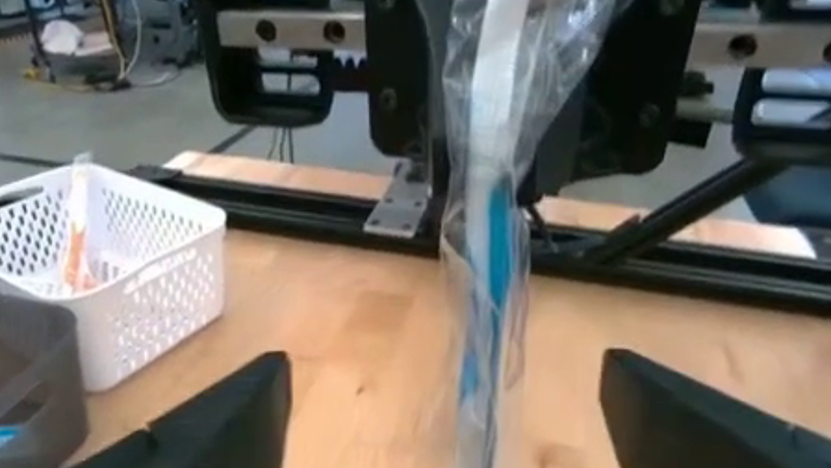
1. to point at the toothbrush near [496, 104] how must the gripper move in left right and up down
right by 0.6 cm, then up by 4.7 cm
